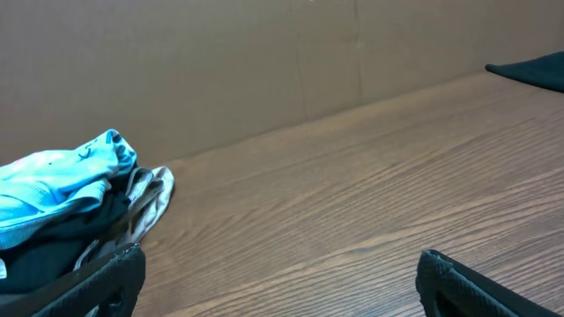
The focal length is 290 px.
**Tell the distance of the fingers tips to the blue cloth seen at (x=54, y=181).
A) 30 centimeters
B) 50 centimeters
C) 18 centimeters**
A) 30 centimeters

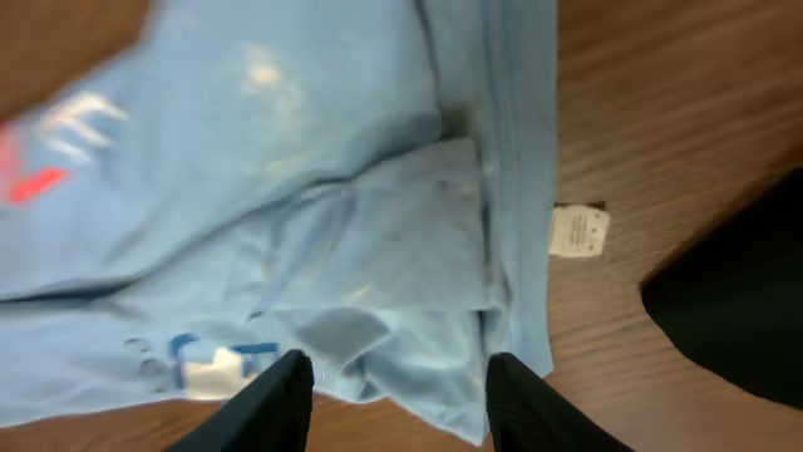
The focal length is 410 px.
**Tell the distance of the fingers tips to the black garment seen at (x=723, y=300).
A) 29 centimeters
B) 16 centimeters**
B) 16 centimeters

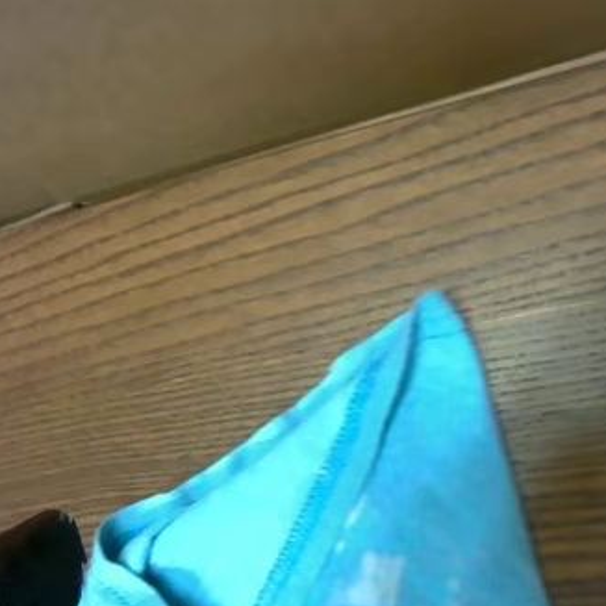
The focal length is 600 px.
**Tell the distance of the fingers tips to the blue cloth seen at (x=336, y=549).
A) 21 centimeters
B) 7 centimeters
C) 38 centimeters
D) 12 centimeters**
D) 12 centimeters

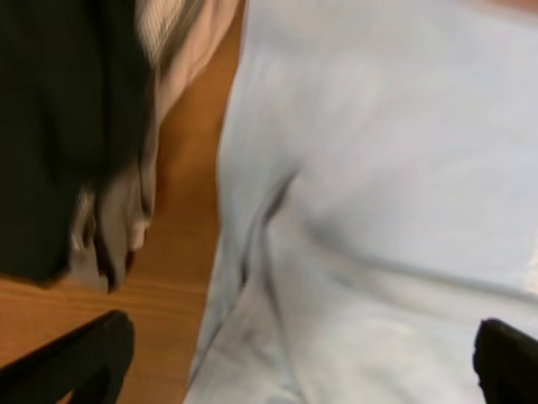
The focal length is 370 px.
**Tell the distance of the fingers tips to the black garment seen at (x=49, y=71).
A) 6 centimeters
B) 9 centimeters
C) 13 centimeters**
C) 13 centimeters

